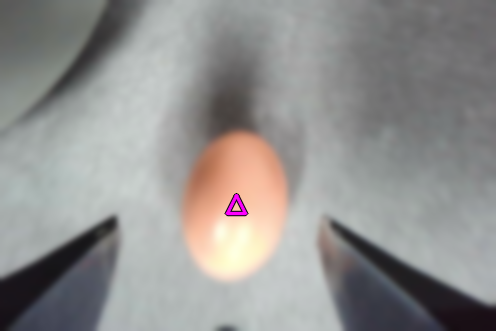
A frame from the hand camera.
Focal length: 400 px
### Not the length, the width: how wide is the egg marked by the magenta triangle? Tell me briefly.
My estimate is 4.3 cm.

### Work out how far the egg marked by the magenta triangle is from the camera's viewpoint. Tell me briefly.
The depth is 15.0 cm.

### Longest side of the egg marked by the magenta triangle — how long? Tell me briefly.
Around 6.1 cm long.

